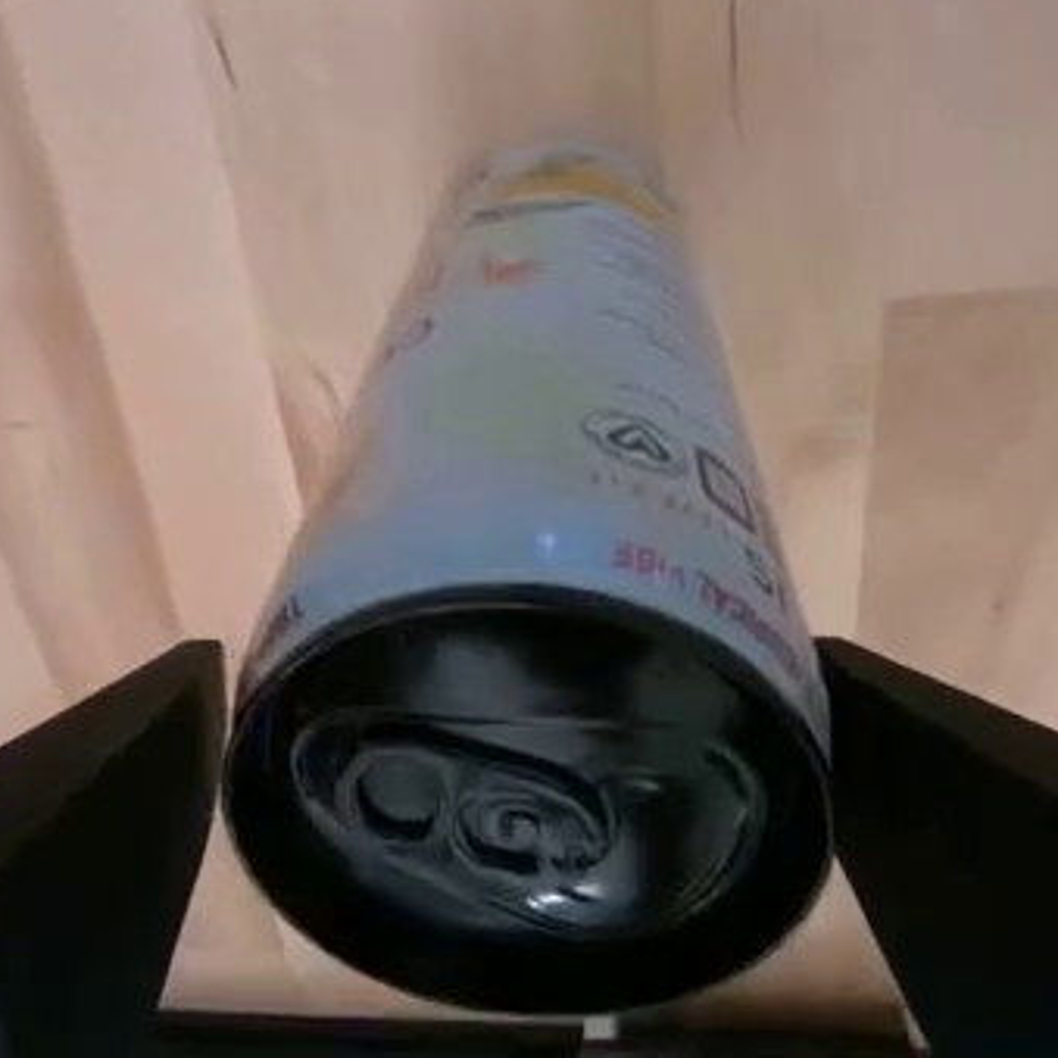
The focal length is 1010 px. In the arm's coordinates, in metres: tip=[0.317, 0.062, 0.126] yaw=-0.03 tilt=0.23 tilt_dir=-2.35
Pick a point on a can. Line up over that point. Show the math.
Can: pixel (525, 750)
Spot straight below the gripper: (520, 674)
Gap right in the picture ≈ 0.002 m
Gap up in the picture ≈ 0.007 m, after correcting for the viewing angle (in raw pixels, the point is below the landing spot)
Picture right, in the arm's axes = (cos(yaw), sin(yaw)) = (cos(-0.03), sin(-0.03)) = (1.000, -0.030)
Picture up, in the arm's axes = (-sin(yaw), cos(yaw)) = (0.030, 1.000)
Move = gap right × picture right + gap up × picture up = 0.002 × (1.000, -0.030) + 0.007 × (0.030, 1.000) = (0.002, 0.007) m
Target = tip + move = (0.317, 0.062) + (0.002, 0.007) = (0.319, 0.069) m
Length of the move = √(0.002² + 0.007²) = 0.007 m
Lined up before the move (within 0.02 m)? 0.007 < 0.02, so yes
